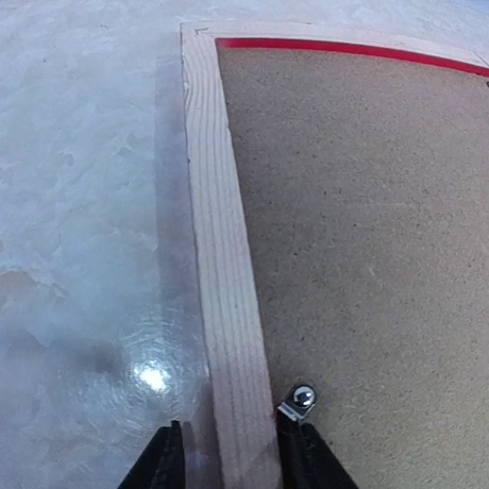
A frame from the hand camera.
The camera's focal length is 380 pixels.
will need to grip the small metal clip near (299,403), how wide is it 11 millimeters.
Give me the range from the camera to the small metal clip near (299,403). 103 millimeters.
